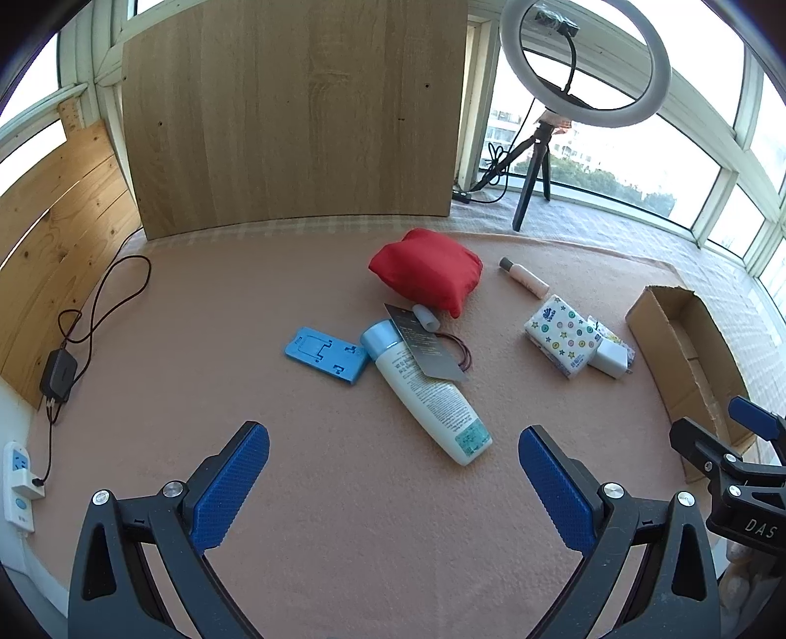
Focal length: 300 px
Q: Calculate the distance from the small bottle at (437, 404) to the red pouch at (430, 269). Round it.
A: 13 centimetres
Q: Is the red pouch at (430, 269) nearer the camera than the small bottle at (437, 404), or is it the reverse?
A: The small bottle, by the look of it.
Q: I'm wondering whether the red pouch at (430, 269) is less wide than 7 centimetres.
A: nope
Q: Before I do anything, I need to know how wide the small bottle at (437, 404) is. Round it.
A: About 3 centimetres across.
